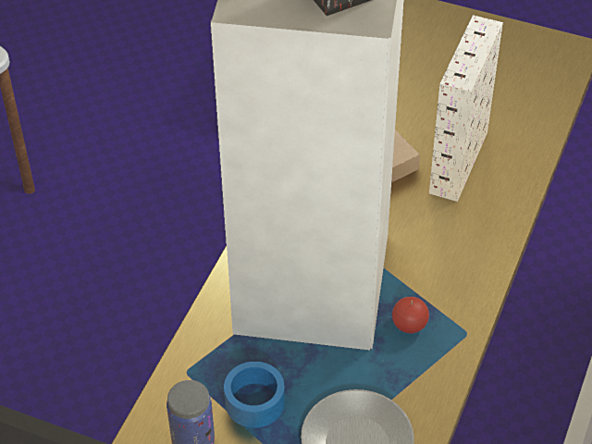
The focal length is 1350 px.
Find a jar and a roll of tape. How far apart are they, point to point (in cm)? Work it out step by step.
Jar: pixel (190, 413), depth ≈ 207.5 cm
Roll of tape: pixel (254, 376), depth ≈ 224.7 cm
Difference across the image ≈ 10.1 cm
Depth difference = 224.7 − 207.5 = 17.2 cm
Total distance = √(difference across the image² + depth difference²) = √(10.1² + 17.2²) = 19.9 cm
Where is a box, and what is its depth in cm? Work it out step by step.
Position in the image: (464, 107)
Edges: (450, 199), (476, 16)
Span in the image = √((476 − 450)² + (199 − 16)²) = 185 px
Real span ≈ 34.2 cm
Depth = focal length × real span ÷ span in the image = 1350 × 34.2 ÷ 185 = 249.6 cm
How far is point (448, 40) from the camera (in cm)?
283.3
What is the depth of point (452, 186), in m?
2.505
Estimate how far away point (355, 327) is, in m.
2.265
